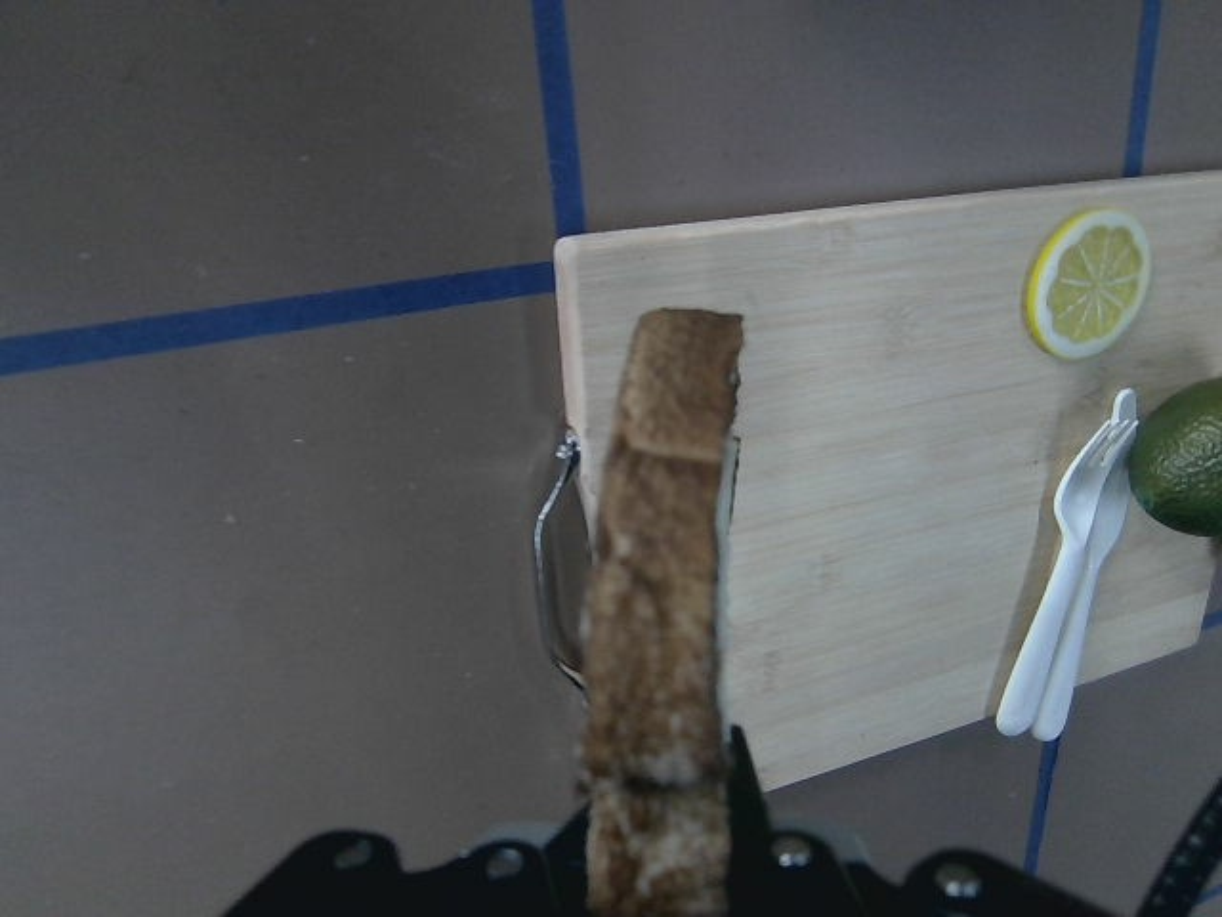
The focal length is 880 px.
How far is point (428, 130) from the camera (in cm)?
25.3
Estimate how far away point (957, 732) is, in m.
0.427
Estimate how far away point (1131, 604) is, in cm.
41.9
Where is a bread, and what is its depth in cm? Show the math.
Position in the image: (652, 749)
Edge pixels: (587, 611), (717, 614)
Span in the image = sqrt((717 - 587)^2 + (614 - 611)^2) = 130 px
Physical span: about 1.6 cm
Distance = focal length * physical span / span in the image = 880 * 1.6 / 130 = 10.8 cm
